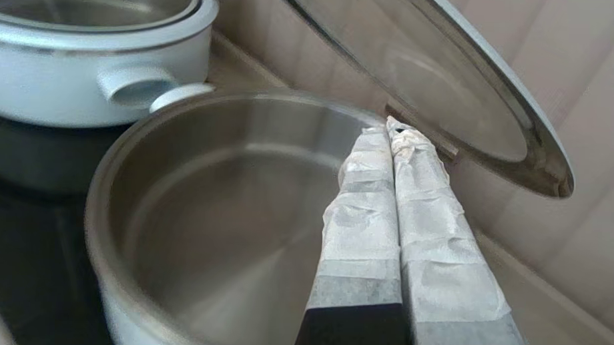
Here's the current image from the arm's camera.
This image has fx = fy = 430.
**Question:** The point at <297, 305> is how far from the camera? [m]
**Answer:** I'd say 0.412 m.

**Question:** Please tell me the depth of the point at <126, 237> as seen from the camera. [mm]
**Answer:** 391 mm.

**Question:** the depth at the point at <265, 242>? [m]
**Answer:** I'd estimate 0.454 m.

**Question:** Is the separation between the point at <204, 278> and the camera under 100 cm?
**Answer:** yes

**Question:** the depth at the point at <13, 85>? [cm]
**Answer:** The depth is 50.8 cm.

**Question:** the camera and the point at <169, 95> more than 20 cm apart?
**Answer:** yes

